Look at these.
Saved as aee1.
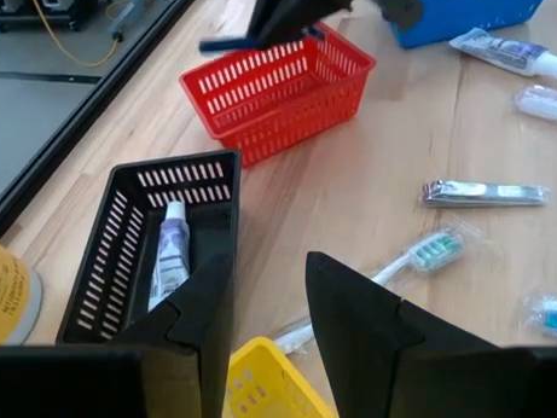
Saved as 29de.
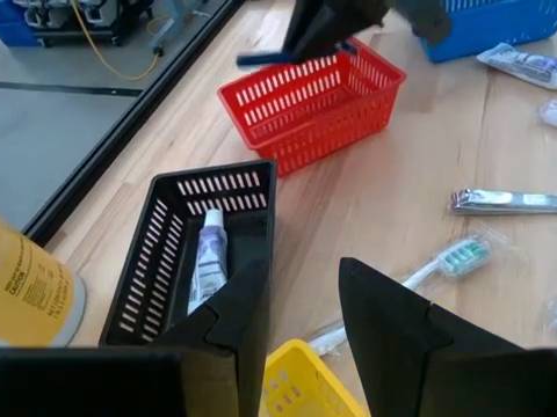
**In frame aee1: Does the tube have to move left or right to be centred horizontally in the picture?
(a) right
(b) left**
b

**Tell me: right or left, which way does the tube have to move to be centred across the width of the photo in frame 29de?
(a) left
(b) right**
a

